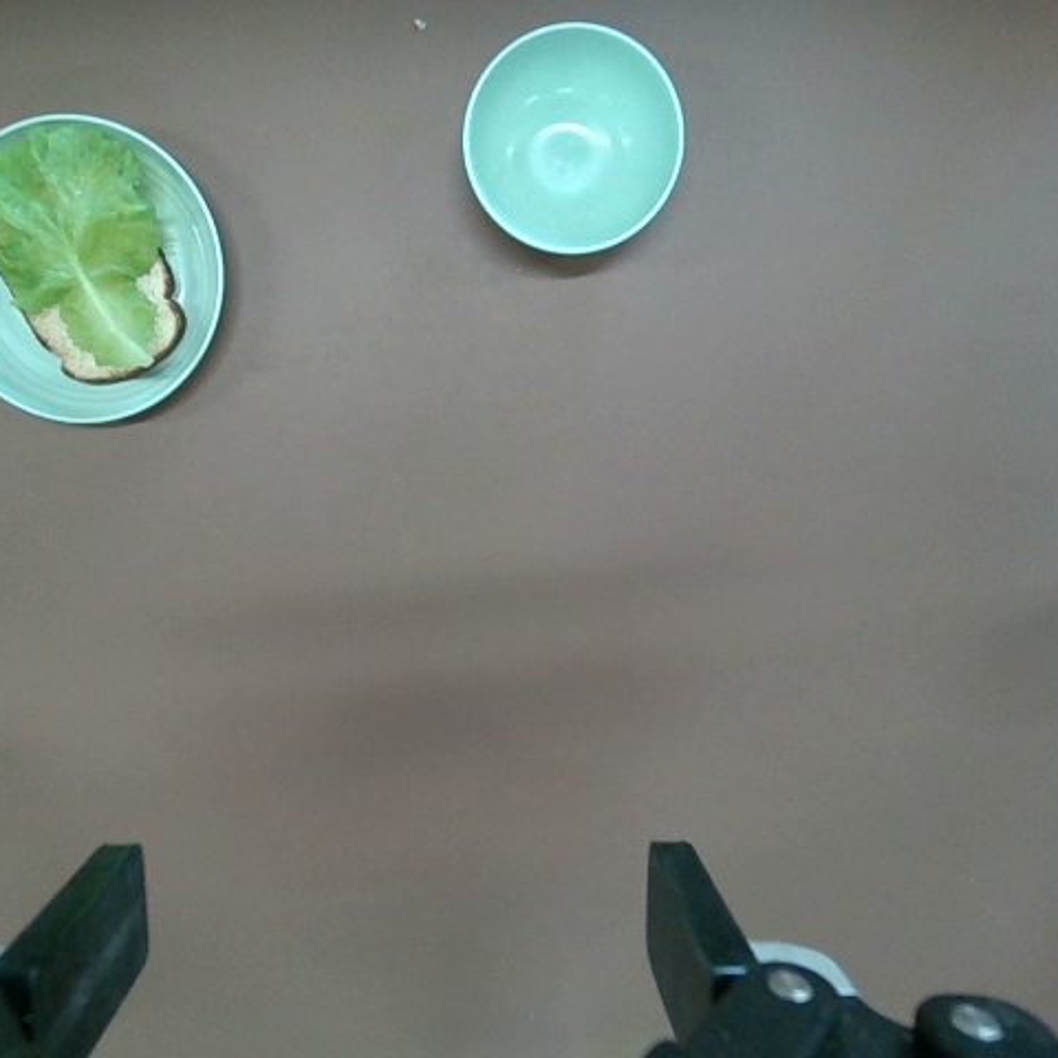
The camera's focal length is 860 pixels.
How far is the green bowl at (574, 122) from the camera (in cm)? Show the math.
Actual size ≈ 13.5 cm
Opposite edges: (463, 137), (682, 137)
Size in pixels = 682 - 463 = 219 px
Distance = focal length × actual size / size in pixels = 860 × 13.5 / 219 = 53.0 cm
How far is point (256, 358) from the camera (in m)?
0.595
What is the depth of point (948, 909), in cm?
64.7
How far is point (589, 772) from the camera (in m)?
0.636
